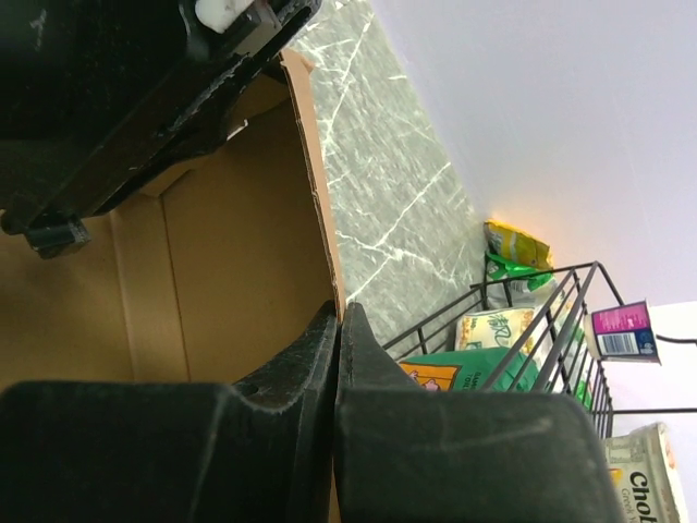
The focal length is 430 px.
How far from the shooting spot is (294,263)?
0.544 feet

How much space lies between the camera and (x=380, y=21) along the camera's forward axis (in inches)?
22.68

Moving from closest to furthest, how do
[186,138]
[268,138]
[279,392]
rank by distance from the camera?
[279,392] < [186,138] < [268,138]

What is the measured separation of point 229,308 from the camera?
197 millimetres

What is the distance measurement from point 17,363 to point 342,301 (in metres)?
0.141

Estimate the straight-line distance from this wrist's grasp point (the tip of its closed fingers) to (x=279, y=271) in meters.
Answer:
0.037

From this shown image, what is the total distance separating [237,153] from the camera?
7.22 inches

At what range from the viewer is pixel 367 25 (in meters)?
0.539

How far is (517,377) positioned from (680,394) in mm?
492

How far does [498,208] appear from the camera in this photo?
72.3cm

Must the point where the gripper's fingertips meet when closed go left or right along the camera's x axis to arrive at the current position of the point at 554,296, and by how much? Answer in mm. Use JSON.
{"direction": "right", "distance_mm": 195}

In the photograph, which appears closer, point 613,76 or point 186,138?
point 186,138

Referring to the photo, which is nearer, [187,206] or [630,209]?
[187,206]

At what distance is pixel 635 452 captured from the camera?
1.000 feet

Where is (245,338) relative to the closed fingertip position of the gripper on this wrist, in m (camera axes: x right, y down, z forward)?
(-0.043, 0.016, 0.039)

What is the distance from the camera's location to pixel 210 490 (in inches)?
1.27

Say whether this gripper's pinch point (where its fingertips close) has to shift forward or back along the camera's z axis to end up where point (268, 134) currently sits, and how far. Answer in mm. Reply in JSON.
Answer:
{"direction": "forward", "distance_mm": 20}

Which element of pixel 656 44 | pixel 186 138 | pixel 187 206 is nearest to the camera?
pixel 186 138

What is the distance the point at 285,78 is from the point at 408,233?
36.4 centimetres

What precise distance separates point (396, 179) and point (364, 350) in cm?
42.7

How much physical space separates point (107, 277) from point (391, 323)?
0.269 meters

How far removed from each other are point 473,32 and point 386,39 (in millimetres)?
115

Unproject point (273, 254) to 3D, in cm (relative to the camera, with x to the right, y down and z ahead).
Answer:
(-3.3, -0.2, 17.4)

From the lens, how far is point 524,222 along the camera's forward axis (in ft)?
2.371

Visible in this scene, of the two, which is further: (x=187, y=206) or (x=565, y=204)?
(x=565, y=204)

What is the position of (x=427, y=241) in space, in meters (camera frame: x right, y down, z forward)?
(0.088, -0.022, 0.535)

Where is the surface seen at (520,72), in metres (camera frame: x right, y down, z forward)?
(0.220, -0.251, 0.573)
